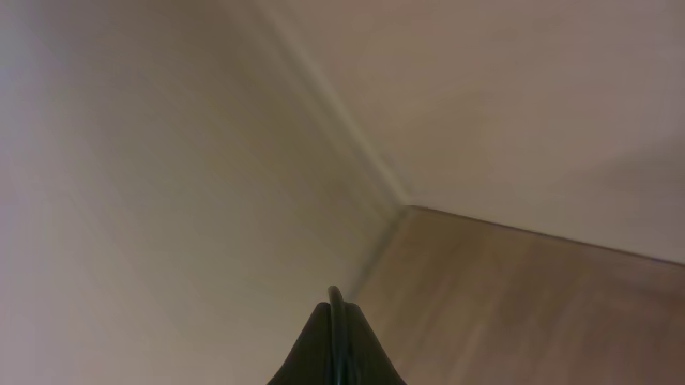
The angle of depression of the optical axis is 36 degrees.
